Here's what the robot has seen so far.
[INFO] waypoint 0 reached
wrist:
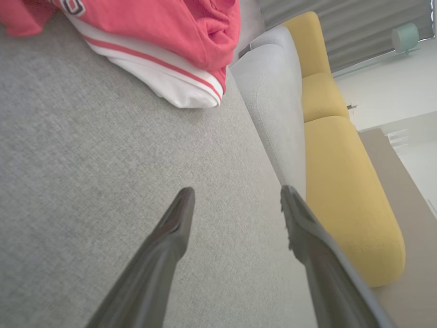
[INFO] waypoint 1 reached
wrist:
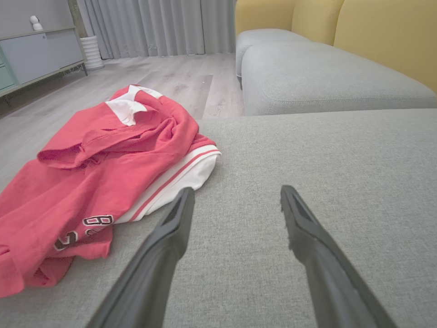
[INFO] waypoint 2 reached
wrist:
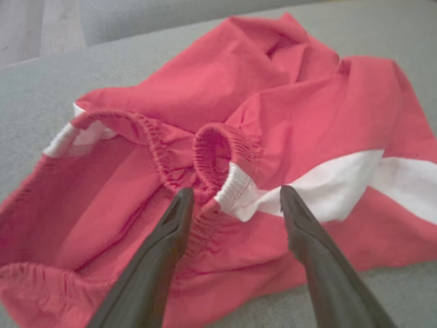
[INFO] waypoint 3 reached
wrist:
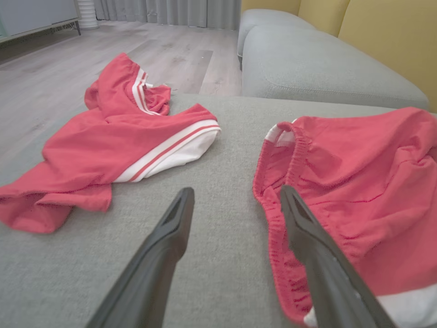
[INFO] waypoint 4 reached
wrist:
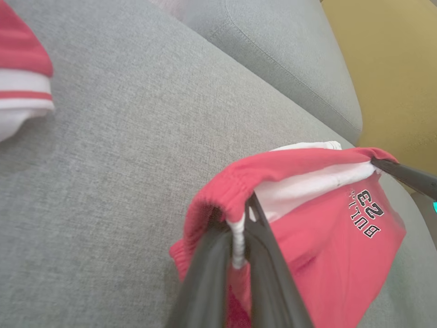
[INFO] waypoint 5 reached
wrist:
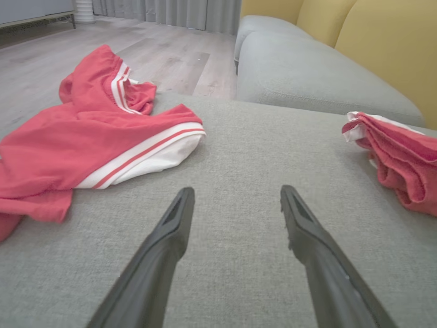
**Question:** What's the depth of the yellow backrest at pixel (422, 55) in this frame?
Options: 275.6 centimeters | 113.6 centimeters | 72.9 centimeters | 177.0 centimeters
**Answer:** 72.9 centimeters

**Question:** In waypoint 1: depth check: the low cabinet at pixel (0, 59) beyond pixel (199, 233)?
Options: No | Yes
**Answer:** Yes

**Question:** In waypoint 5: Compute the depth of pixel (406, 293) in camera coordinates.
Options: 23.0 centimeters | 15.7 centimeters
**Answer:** 15.7 centimeters

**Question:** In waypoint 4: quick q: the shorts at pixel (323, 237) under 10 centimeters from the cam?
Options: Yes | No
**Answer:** No

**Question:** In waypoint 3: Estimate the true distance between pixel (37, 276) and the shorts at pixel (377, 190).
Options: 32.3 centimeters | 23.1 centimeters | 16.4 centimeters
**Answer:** 32.3 centimeters

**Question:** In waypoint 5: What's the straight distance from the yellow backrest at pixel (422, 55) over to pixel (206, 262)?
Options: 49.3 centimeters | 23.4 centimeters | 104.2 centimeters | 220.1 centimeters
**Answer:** 104.2 centimeters

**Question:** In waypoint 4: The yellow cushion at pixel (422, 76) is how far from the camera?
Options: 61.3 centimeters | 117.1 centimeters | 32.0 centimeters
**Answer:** 61.3 centimeters

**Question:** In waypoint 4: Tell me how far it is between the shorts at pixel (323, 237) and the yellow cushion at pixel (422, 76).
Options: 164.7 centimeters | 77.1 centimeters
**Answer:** 77.1 centimeters

